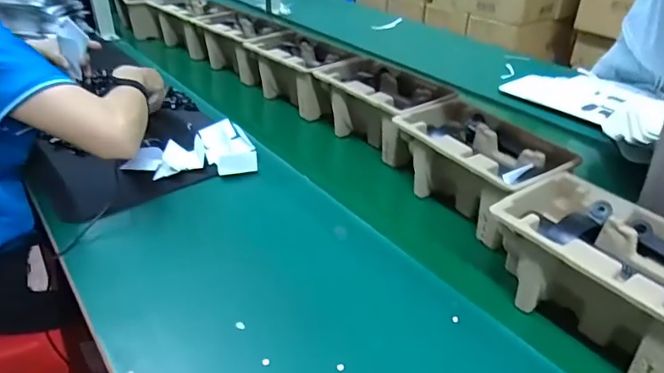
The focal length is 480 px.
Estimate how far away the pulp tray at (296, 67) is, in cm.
99.3
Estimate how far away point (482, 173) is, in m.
0.636
